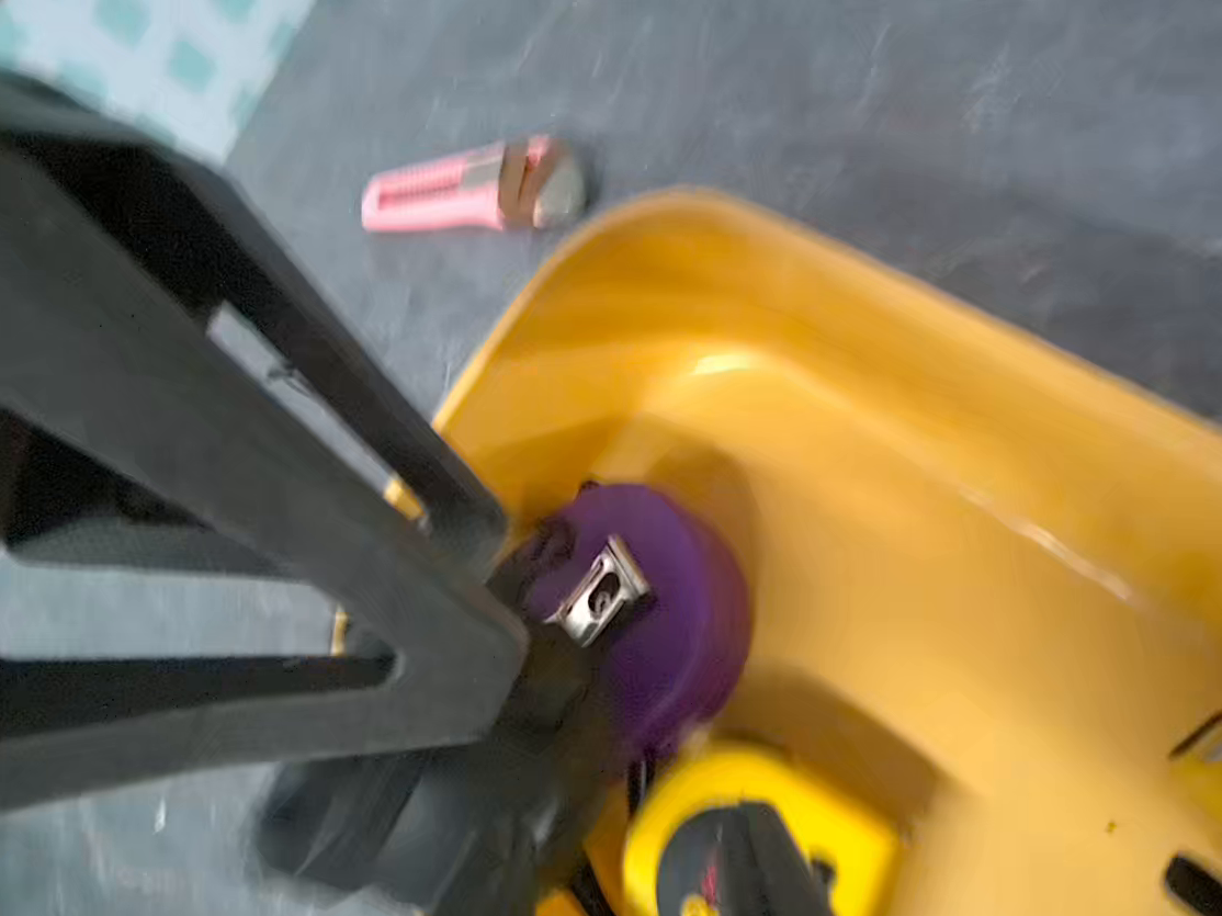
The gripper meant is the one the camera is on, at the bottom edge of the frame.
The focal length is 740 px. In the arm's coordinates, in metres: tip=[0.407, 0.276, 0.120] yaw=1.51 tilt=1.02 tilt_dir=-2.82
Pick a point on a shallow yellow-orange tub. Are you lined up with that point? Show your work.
Shallow yellow-orange tub: pixel (1041, 569)
Where the gripper would land if lowered vertically: (849, 856)
Error right in the image ≈ 0.051 m
Error up in the image ≈ 0.057 m
Image right, in the arm's axes = (cos(yaw), sin(yaw)) = (cos(1.51), sin(1.51)) = (0.061, 0.998)
Image up, in the arm's axes = (-sin(yaw), cos(yaw)) = (-0.998, 0.061)
Move = error right * image right + error up * image up = 0.051 * (0.061, 0.998) + 0.057 * (-0.998, 0.061) = (-0.054, 0.054) m
Target = tip + move = (0.407, 0.276) + (-0.054, 0.054) = (0.353, 0.330) m
Distance to move = sqrt((-0.054)^2 + 0.054^2) = 0.076 m
Lined up (within 0.02 m)? 0.076 >= 0.02, so no
